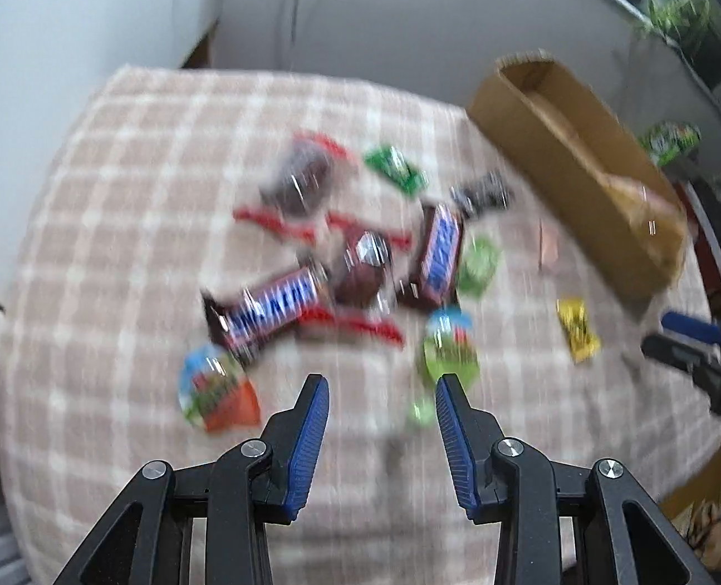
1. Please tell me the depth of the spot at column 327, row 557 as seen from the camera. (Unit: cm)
Around 14.3 centimeters
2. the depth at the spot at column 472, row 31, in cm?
Around 49.5 centimeters
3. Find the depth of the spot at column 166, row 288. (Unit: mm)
Around 173 millimeters
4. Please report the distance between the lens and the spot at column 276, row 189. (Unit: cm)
Around 18.7 centimeters
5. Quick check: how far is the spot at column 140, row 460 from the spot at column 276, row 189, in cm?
Around 17.0 centimeters
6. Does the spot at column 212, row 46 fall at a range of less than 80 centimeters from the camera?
Yes
